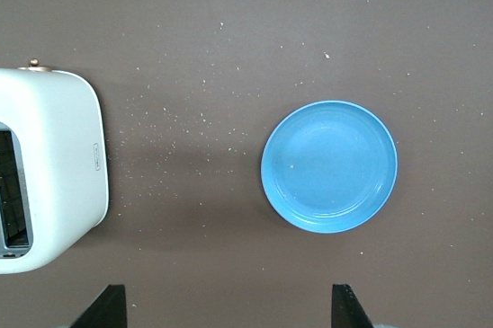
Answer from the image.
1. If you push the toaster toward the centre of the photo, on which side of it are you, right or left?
left
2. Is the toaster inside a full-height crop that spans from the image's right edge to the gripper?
no
